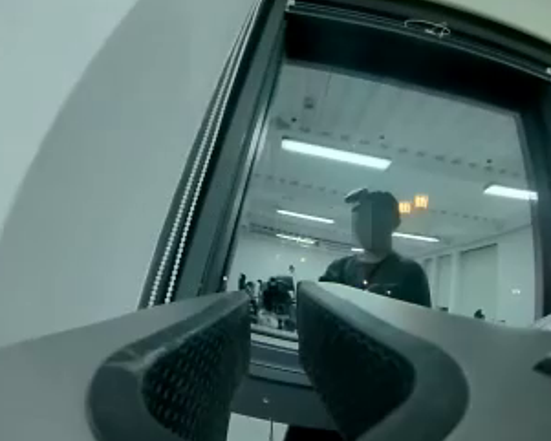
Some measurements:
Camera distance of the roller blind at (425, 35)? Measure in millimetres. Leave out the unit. 510
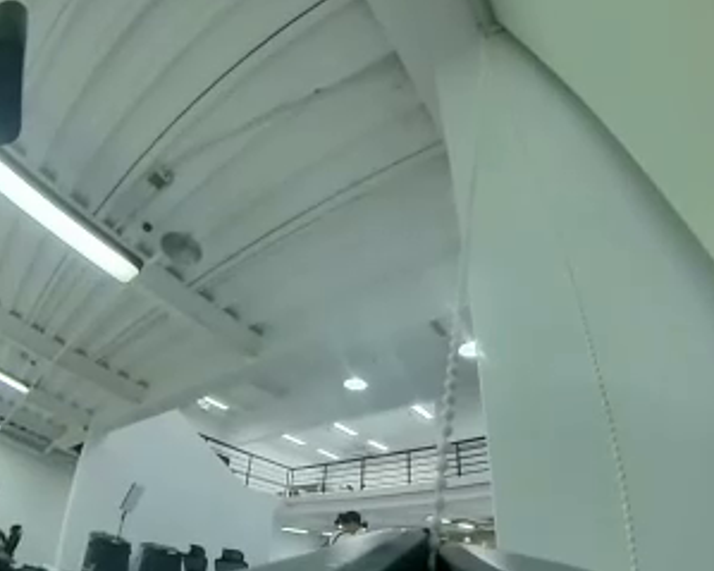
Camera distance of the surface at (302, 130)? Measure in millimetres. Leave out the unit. 1411
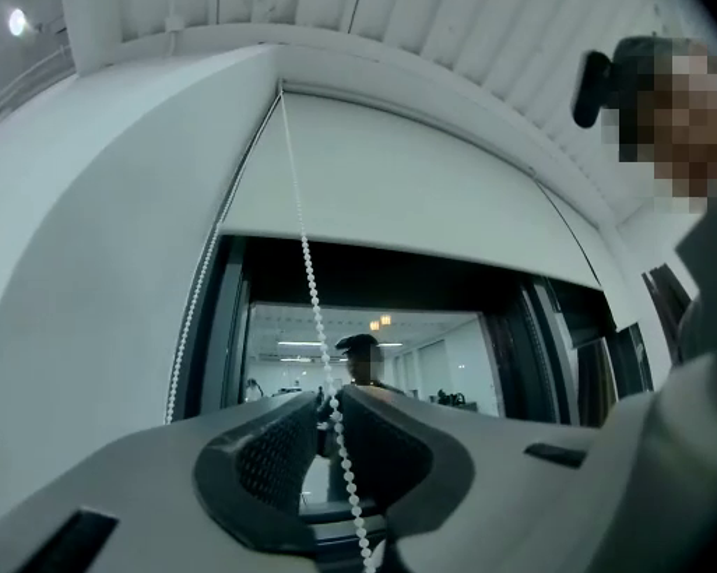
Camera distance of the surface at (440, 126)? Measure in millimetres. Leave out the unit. 855
